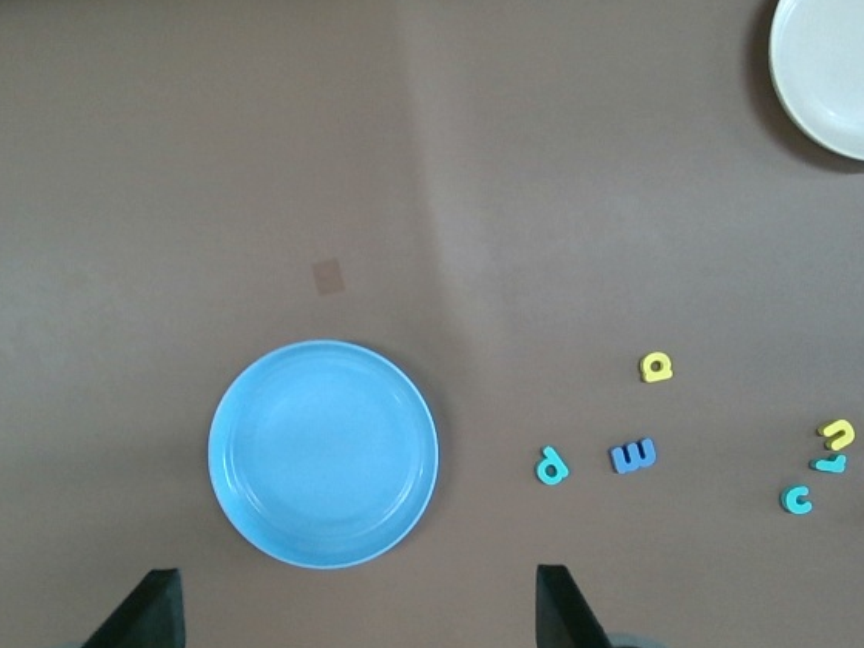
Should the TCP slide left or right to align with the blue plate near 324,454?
Hmm, left.
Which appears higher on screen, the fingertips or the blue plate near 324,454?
The blue plate near 324,454 is higher in the image.
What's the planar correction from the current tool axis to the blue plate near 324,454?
It's 6 cm left and 6 cm down.
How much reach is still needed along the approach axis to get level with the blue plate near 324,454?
About 36 cm along the axis.
